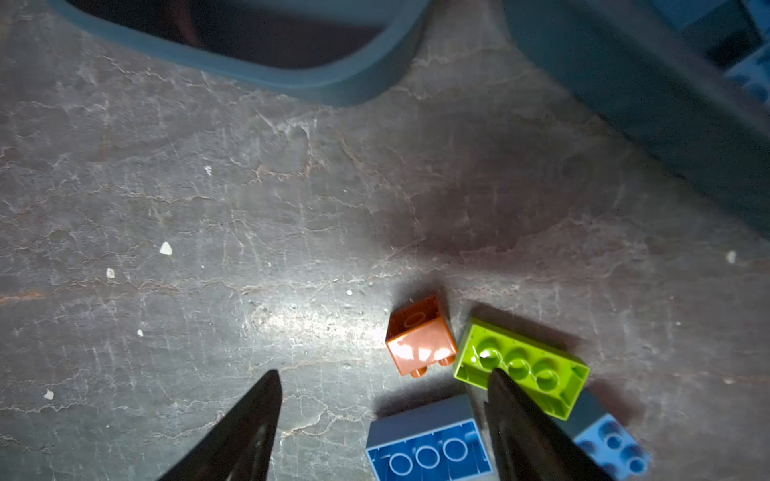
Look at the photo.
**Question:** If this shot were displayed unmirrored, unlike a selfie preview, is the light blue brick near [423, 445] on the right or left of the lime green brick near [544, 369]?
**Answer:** left

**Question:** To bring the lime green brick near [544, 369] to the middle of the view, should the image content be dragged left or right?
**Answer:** left

